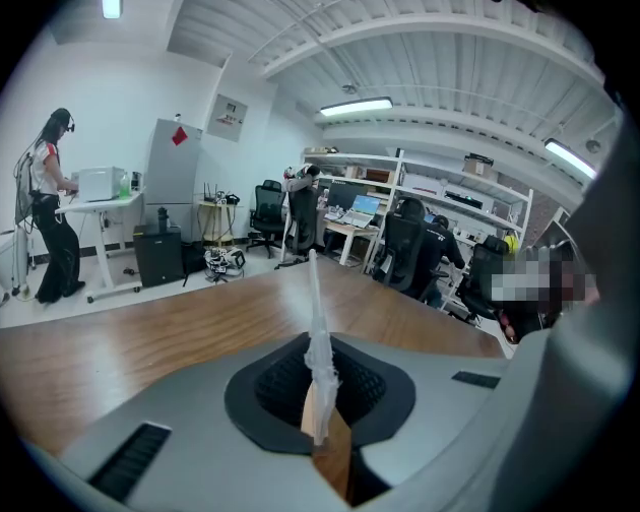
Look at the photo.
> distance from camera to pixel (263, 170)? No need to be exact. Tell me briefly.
In this image, the depth of pixel (263, 170) is roughly 92 in.
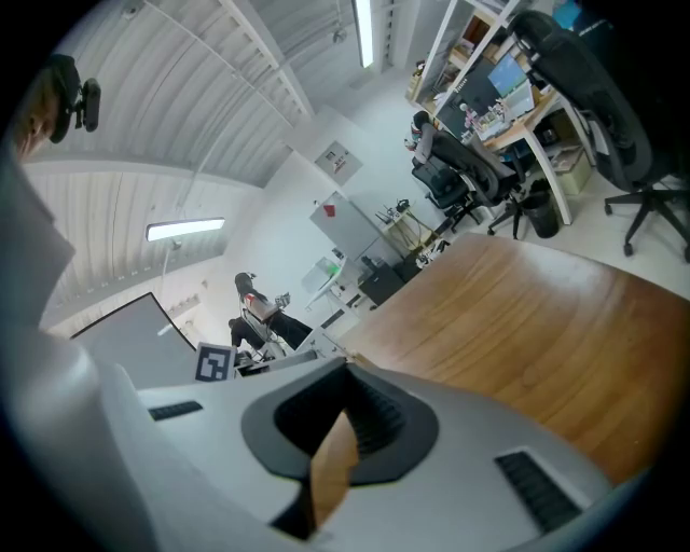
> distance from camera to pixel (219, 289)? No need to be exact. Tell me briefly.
In this image, the depth of pixel (219, 289) is roughly 132 in.
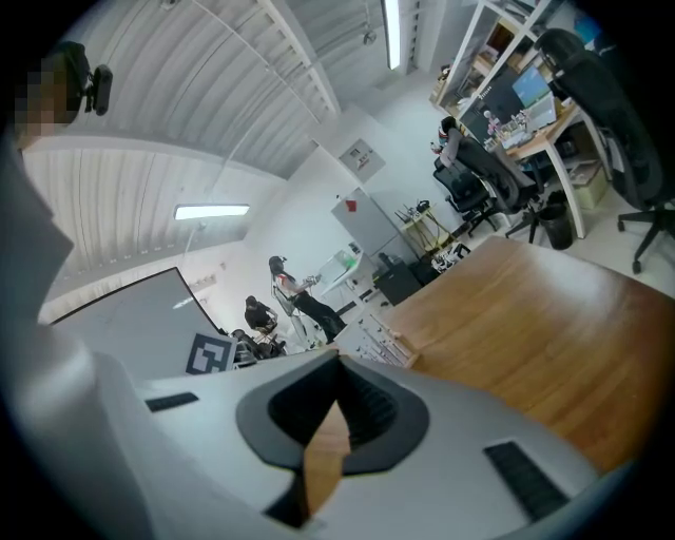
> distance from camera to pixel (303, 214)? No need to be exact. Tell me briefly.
In this image, the depth of pixel (303, 214) is roughly 113 in.
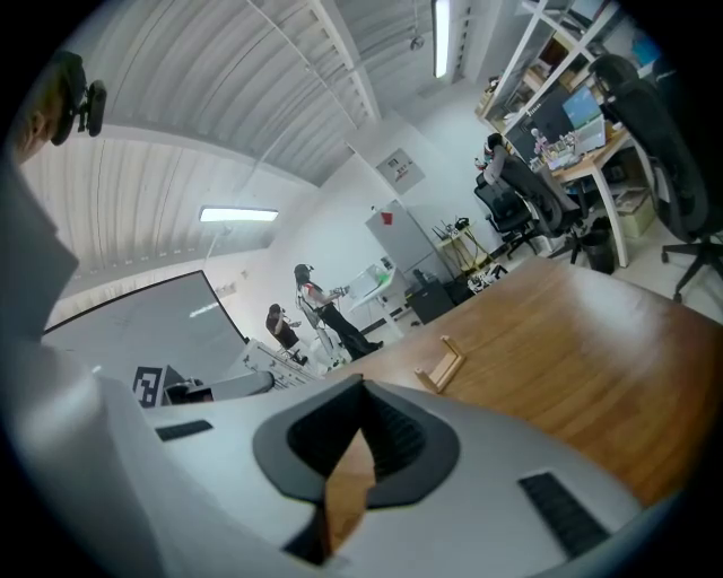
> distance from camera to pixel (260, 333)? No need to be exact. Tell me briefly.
In this image, the depth of pixel (260, 333) is roughly 162 in.
